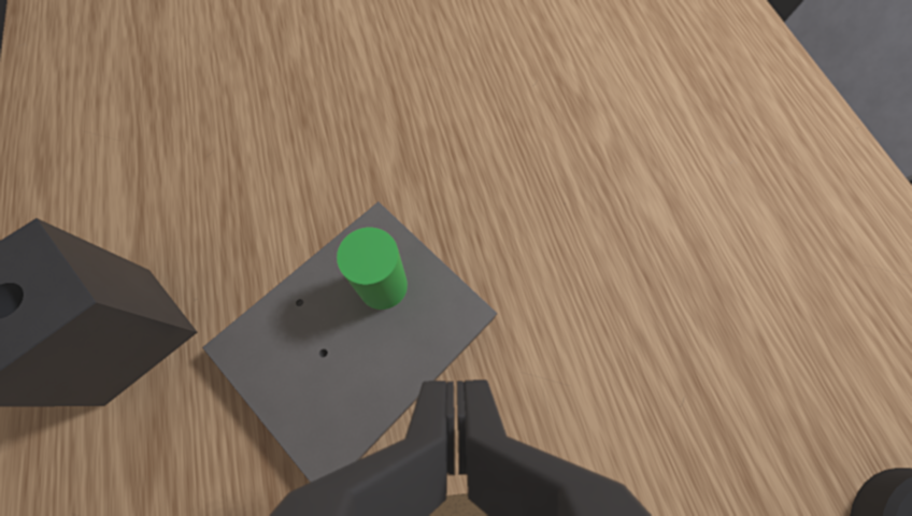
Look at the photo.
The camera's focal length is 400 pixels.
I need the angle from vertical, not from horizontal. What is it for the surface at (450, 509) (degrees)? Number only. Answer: 22
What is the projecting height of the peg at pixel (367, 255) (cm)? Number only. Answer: 5.3
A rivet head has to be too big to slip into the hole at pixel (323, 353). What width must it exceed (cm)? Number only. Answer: 0.5
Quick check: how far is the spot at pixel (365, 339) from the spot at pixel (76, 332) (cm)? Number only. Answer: 12.9
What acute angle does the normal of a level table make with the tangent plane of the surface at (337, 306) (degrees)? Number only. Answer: 90
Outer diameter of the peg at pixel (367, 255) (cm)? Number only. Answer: 2.9
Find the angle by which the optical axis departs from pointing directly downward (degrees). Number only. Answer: 20
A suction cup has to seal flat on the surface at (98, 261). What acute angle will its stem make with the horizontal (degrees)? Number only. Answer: 0
